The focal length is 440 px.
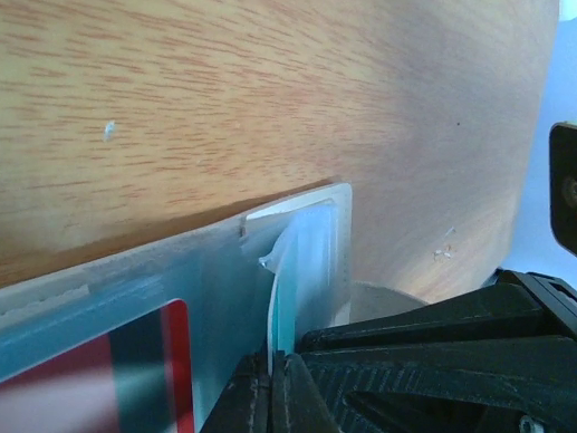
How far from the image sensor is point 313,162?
137 millimetres

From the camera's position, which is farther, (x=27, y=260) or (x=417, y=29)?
(x=417, y=29)

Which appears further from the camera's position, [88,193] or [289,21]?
[289,21]

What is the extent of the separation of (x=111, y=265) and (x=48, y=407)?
27 millimetres

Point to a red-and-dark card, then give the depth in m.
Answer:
(154, 373), 0.091 m

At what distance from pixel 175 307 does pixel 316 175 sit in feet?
0.219

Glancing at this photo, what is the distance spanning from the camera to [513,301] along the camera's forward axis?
140 mm

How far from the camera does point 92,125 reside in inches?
2.93

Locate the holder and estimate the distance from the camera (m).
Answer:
(204, 282), 0.100 m

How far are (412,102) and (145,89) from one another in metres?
0.145

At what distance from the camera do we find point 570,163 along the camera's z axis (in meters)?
0.132

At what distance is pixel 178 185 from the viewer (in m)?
0.093

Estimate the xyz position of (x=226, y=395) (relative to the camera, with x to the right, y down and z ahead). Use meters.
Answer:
(-0.011, 0.030, 0.073)

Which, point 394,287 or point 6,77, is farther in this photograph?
point 394,287

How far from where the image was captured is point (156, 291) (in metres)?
0.089

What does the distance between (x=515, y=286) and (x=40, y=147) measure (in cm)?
14.7

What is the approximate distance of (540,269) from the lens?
64.1 centimetres

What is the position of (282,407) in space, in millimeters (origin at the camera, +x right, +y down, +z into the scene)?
(-1, 33, 74)

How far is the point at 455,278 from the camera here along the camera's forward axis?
0.353m
